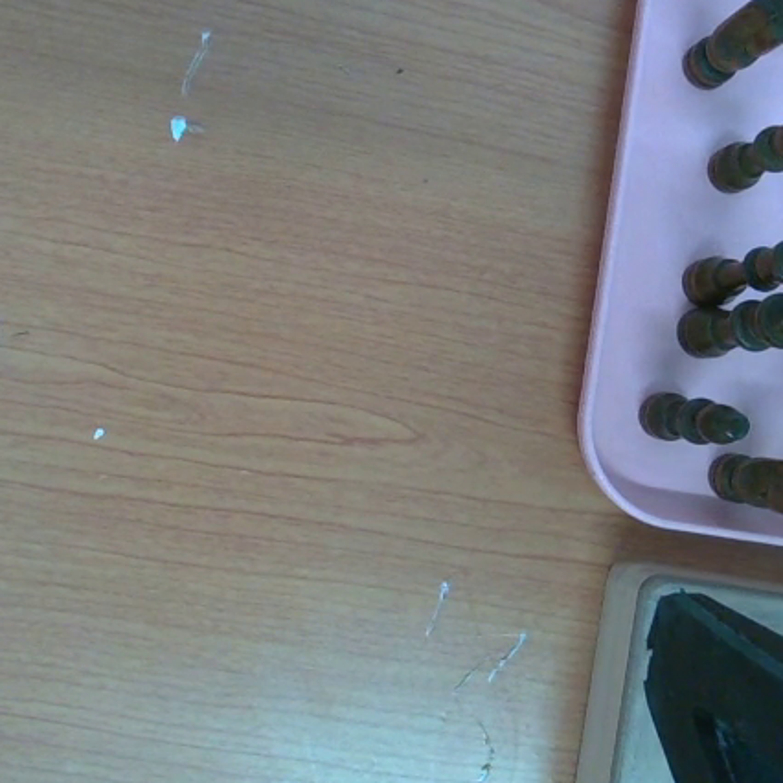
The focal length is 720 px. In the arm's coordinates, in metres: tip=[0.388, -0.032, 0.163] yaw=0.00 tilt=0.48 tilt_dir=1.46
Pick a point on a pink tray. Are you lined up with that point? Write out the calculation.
Pink tray: at (669, 221)
Spot straight below the gripper: (291, 504)
Error right in the image ~ 0.130 m
Error up in the image ~ 0.097 m
Image right, in the arm's axes = (cos(yaw), sin(yaw)) = (cos(0.00), sin(0.00)) = (1.000, 0.000)
Image up, in the arm's axes = (-sin(yaw), cos(yaw)) = (0.000, 1.000)
Move = error right * image right + error up * image up = 0.130 * (1.000, 0.000) + 0.097 * (0.000, 1.000) = (0.130, 0.097) m
Goal = tip + move = (0.388, -0.032) + (0.130, 0.097) = (0.518, 0.065) m
Distance to move = sqrt(0.130**2 + 0.097**2) = 0.162 m
Lined up (within 0.02 m)? 0.162 >= 0.02, so no
